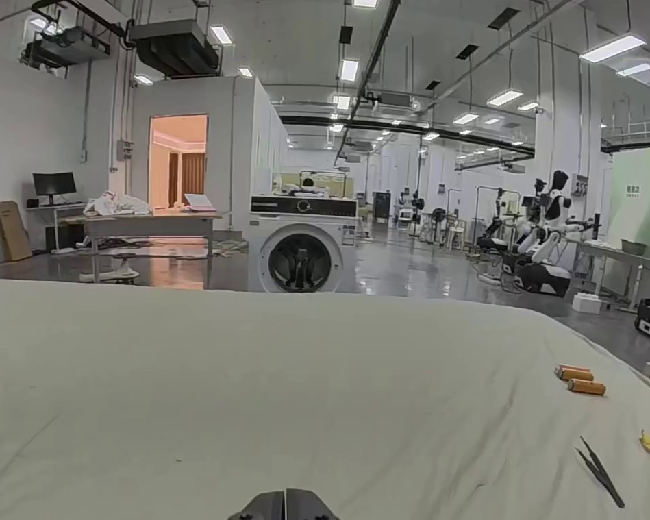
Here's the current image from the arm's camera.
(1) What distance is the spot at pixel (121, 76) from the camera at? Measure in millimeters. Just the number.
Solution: 5988
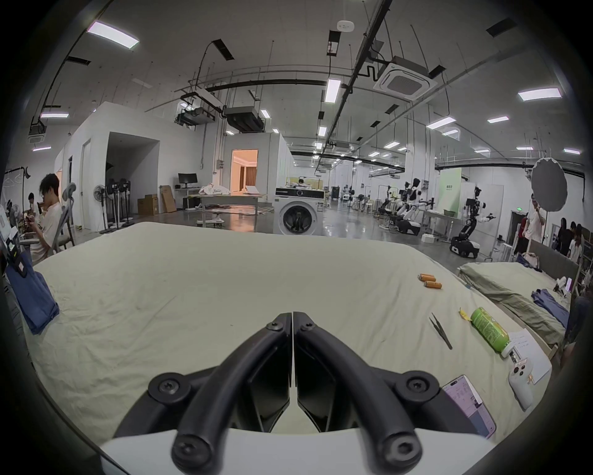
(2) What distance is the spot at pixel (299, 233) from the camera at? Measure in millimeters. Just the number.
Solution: 2177
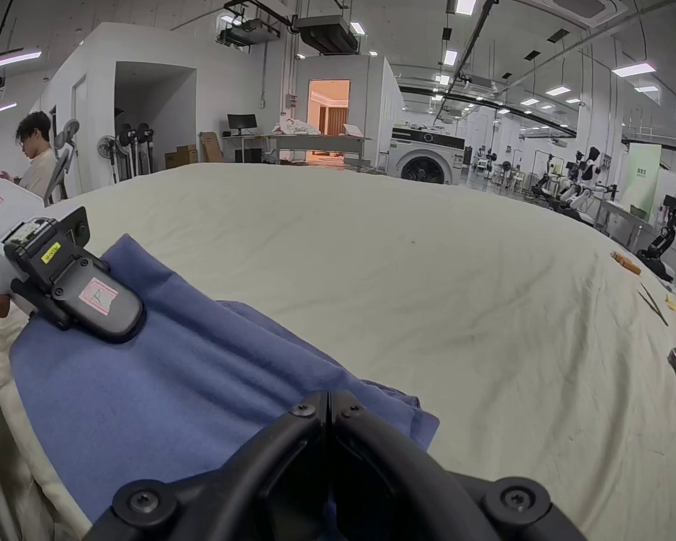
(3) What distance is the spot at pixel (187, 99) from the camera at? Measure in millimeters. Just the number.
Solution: 4210
